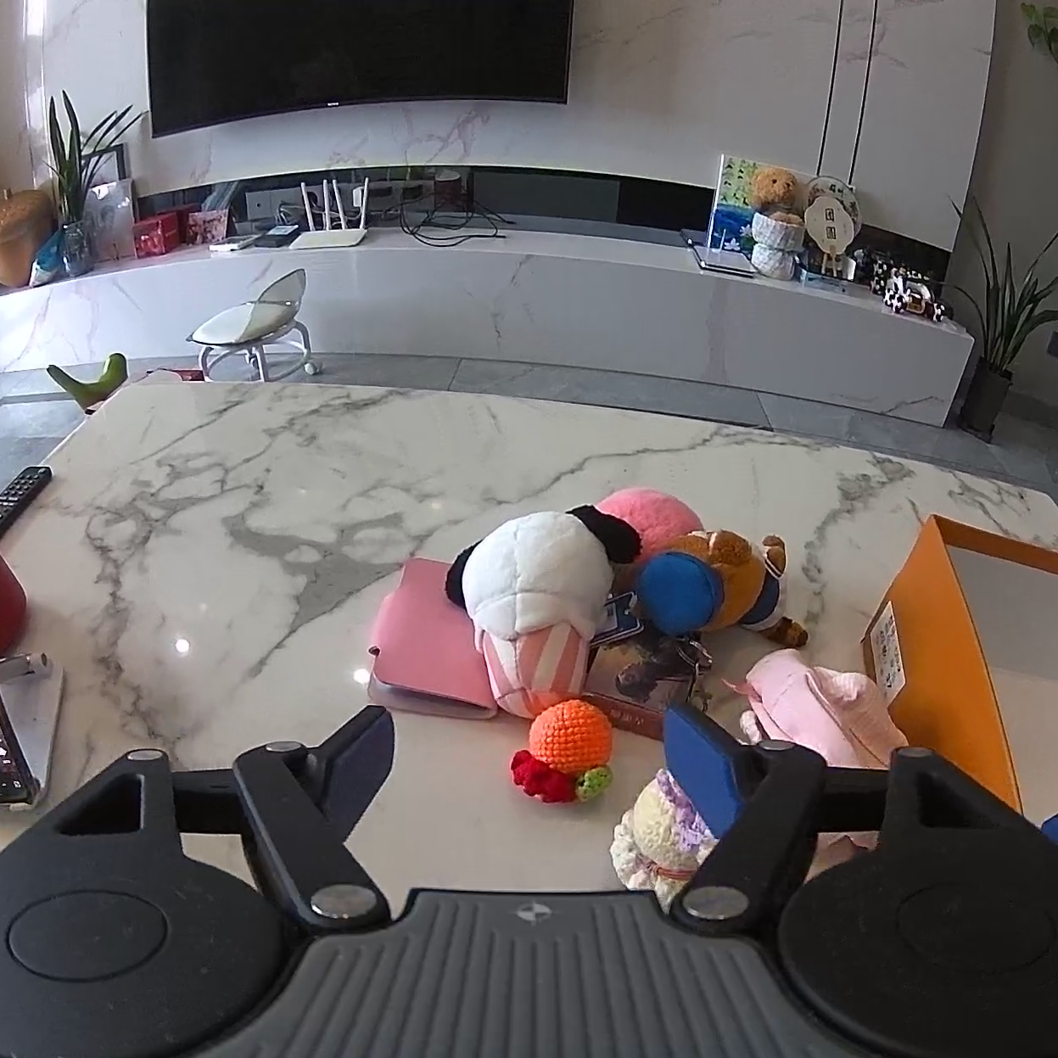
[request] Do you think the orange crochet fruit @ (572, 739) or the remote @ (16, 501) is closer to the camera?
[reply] orange crochet fruit
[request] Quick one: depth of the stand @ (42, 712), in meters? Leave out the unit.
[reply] 0.301
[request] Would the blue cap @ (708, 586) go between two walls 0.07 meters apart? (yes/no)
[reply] yes
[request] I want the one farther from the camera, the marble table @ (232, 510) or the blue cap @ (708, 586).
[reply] marble table
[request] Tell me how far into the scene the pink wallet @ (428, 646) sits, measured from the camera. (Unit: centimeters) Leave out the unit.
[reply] 35.1
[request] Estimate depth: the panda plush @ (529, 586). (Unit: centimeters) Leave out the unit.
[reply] 31.6
